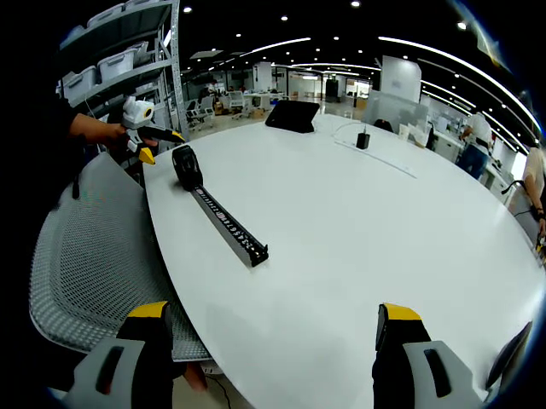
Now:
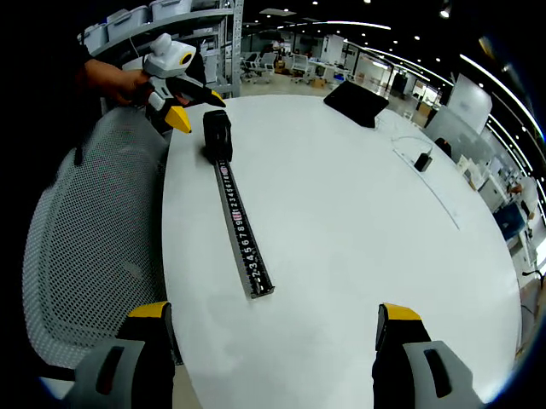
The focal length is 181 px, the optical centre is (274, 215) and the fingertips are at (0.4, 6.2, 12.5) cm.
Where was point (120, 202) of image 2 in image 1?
[115, 226]
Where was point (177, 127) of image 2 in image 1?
[147, 162]
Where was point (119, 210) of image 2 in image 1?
[115, 231]
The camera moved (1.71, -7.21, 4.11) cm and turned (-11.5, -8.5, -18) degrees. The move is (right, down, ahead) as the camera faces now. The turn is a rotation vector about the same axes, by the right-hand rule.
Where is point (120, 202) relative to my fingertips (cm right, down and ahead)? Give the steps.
In image 1: (115, 226)
Lens distortion: too large to triangulate
Depth by eye ≈ 18.8 cm
Right of the camera ≈ -21.9 cm
Down from the camera ≈ -2.0 cm
From the fingertips = (right, down, depth) − fingertips = (-21.9, -2.0, 18.8) − (0.4, 6.2, 12.5) = (-22.3, -8.2, 6.3) cm
Between the fingers? no
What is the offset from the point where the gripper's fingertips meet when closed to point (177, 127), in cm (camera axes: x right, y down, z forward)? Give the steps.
In image 1: (147, 162)
Lens distortion: too large to triangulate
Depth by eye ≈ 20.8 cm
Right of the camera ≈ -13.9 cm
Down from the camera ≈ -12.7 cm
From the fingertips = (right, down, depth) − fingertips = (-13.9, -12.7, 20.8) − (0.4, 6.2, 12.5) = (-14.3, -18.9, 8.3) cm
Between the fingers? no
